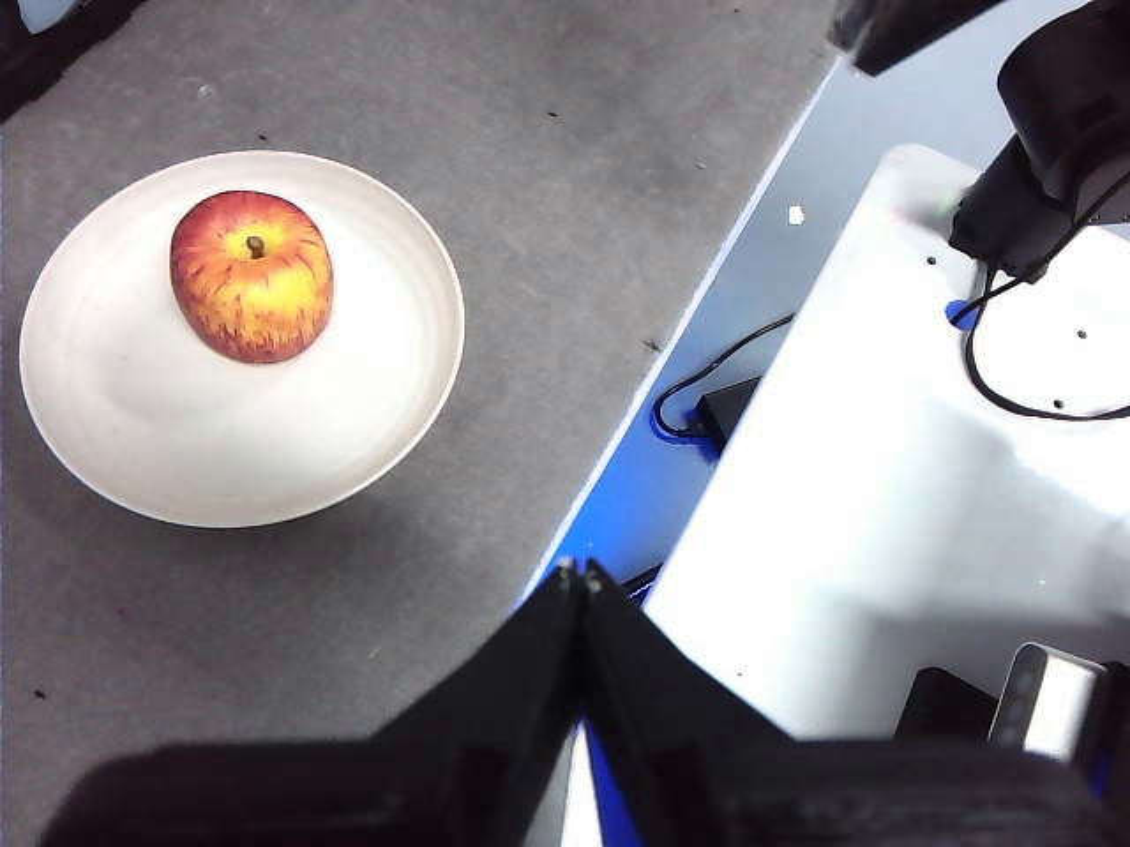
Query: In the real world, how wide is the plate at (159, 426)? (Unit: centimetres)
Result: Close to 19.9 centimetres.
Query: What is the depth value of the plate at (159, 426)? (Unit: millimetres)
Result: It's roughly 377 millimetres from the lens.
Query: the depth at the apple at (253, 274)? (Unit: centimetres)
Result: That's 36.0 centimetres.
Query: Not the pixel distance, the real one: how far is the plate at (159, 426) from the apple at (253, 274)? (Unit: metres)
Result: Looks like 0.086 metres.
